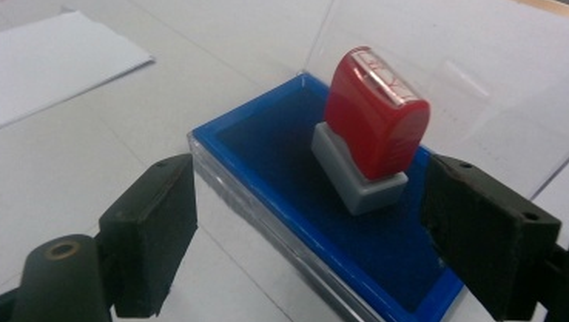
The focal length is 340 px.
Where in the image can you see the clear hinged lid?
[492, 65]

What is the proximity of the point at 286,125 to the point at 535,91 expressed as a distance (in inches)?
7.29

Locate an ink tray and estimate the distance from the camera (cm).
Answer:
[276, 137], 17.2 cm

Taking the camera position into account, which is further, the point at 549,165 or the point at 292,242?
the point at 549,165

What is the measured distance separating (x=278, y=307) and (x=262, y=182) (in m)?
0.052

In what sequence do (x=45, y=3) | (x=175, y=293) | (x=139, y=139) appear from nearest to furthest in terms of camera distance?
(x=175, y=293) → (x=139, y=139) → (x=45, y=3)

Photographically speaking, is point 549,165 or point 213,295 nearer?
point 213,295

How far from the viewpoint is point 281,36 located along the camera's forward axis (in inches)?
10.56

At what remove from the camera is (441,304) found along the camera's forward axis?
0.407 ft

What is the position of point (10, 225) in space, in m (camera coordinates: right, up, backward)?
(-0.122, -0.029, -0.146)

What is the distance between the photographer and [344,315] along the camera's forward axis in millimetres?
133

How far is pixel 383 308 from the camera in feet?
0.396

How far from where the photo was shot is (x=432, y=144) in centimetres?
20.1

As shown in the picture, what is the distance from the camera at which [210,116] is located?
202 millimetres

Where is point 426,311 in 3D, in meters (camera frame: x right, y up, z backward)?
(0.051, -0.054, -0.121)

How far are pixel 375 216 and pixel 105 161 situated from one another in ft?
0.454

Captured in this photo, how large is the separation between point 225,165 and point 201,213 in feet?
0.084

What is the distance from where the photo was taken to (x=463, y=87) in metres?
0.239

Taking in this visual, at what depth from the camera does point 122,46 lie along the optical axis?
9.53 inches
